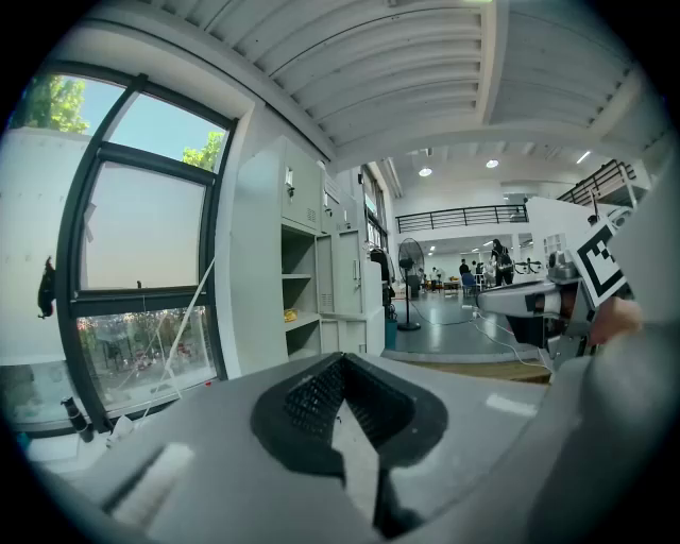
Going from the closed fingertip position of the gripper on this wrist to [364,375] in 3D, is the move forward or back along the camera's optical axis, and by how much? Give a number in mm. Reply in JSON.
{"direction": "back", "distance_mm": 27}

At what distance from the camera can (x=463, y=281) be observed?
13.483 ft

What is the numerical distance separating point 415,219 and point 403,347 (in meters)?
4.73

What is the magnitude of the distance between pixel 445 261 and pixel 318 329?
536.9 centimetres

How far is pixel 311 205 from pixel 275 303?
1.739 ft

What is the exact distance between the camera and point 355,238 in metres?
0.75

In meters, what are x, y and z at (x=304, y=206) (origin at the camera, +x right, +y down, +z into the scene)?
(-0.179, -0.333, 0.747)

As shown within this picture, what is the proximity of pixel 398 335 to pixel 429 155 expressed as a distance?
5183mm

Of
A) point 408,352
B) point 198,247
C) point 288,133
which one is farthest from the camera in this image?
point 408,352

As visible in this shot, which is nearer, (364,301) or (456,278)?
(364,301)

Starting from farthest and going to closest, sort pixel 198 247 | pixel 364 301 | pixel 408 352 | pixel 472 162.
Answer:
pixel 472 162 → pixel 408 352 → pixel 198 247 → pixel 364 301

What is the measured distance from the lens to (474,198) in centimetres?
397.6

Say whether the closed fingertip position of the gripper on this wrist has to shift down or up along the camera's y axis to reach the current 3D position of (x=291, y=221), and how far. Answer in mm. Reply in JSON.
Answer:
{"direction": "up", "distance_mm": 285}

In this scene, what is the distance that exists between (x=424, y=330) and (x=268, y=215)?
246.0 cm

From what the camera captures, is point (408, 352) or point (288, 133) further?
point (408, 352)

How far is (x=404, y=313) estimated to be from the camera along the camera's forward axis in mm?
3017

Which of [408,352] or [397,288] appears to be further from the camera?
[397,288]

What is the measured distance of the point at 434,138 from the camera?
126.4 cm

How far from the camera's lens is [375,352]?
1.42 meters

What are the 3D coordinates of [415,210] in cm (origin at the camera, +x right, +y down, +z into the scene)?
(253.6, -213.0, 490.6)

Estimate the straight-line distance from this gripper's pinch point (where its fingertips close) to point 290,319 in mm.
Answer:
623

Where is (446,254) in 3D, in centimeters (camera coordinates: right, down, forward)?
(352.1, -64.8, 473.5)

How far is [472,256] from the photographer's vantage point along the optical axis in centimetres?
431.7

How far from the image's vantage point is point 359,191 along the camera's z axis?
2.72 meters

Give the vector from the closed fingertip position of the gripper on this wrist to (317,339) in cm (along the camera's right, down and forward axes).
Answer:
(-13.9, 31.3, 74.0)

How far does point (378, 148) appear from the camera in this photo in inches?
61.23

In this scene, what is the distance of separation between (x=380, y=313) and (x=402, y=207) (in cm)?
483.8
